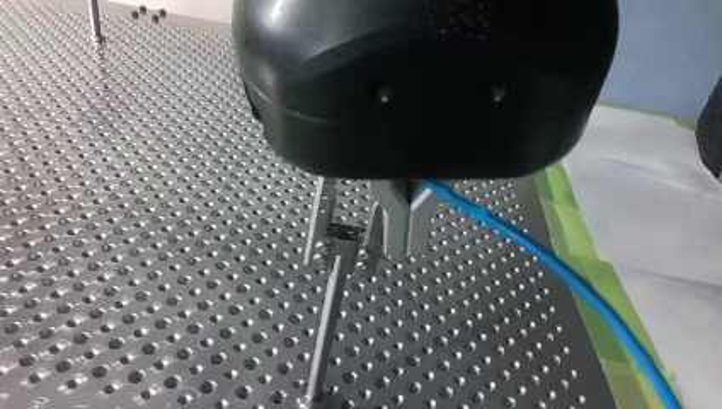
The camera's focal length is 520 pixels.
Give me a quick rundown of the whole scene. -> A metal table covered in a grid of holes fills most of the view, with a rounded black housing at the top and grey gripper fingers below it. A metal post stands up from the table near the fingers, and a blue cable curves off to the lower right. Beyond the table's right edge there is a green strip and a pale surface, with a blue area in the upper right.
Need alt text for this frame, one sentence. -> A black gripper body with a blue cable running behind it hangs over a perforated metal table.
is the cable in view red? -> No, the cable is blue.
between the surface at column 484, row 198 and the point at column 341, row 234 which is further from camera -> The surface at column 484, row 198.
